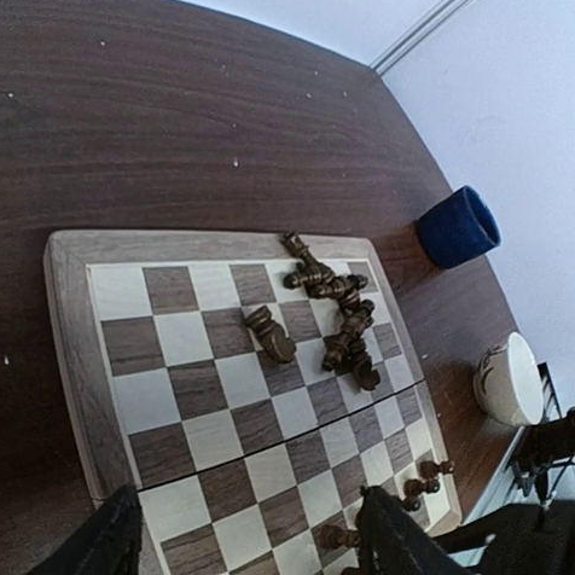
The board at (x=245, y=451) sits 12.9 cm from the gripper's fingertips.
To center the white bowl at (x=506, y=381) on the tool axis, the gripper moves 28.2 cm to the right and 15.5 cm down.
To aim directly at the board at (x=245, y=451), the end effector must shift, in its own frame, down.
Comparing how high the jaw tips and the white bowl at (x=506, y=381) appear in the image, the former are lower.
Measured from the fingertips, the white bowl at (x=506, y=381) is 40.7 cm away.
